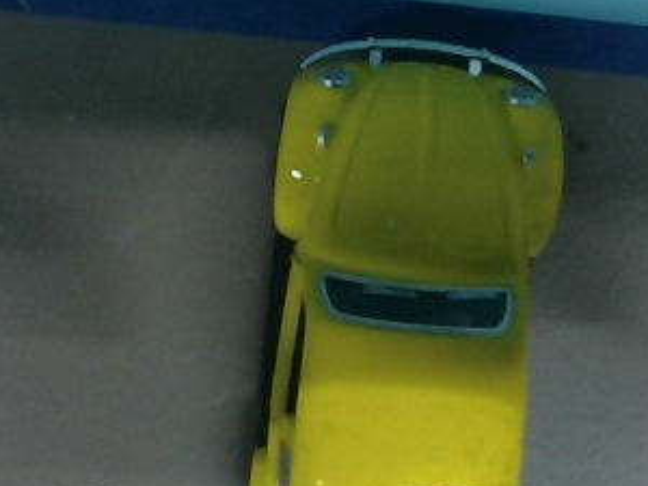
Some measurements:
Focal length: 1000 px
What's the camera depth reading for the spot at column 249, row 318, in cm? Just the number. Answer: 19.0
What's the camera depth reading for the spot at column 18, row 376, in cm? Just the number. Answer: 19.0
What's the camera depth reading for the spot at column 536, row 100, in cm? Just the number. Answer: 16.5
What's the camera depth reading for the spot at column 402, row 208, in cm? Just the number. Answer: 15.9
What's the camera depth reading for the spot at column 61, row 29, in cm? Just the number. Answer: 18.0
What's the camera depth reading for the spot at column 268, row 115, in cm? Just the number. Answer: 18.4
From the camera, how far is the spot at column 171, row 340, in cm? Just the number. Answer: 19.0
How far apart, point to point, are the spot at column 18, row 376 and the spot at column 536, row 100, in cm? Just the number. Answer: 10.7
